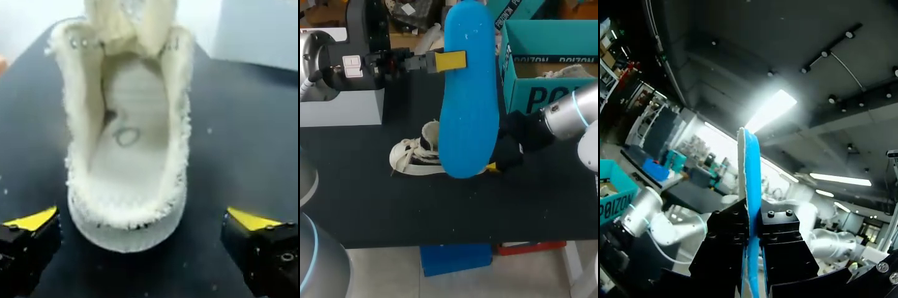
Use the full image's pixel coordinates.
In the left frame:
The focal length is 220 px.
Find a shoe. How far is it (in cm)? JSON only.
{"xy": [124, 120], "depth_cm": 19.7}
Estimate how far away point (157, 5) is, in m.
0.158
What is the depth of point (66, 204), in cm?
14.5
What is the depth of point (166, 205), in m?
0.098
